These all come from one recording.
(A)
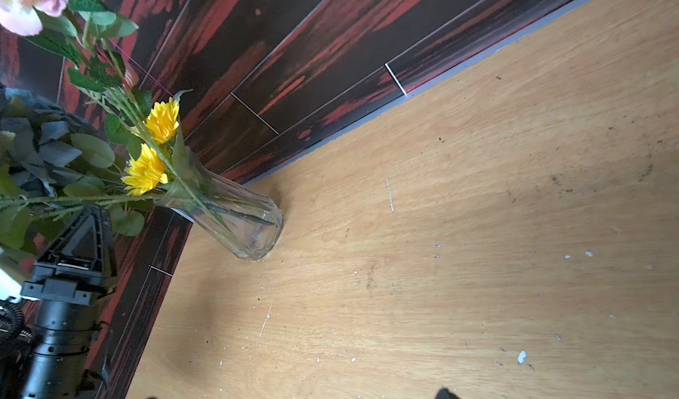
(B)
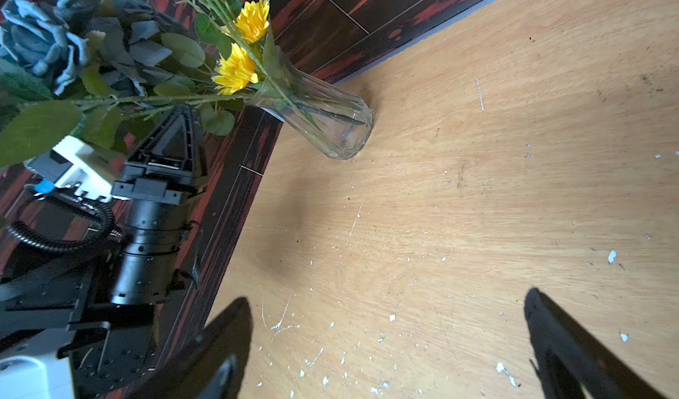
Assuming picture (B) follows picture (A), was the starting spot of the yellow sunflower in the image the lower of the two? yes
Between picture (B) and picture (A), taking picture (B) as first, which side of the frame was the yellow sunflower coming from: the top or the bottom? the top
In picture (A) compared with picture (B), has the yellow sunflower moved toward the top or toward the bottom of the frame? toward the bottom
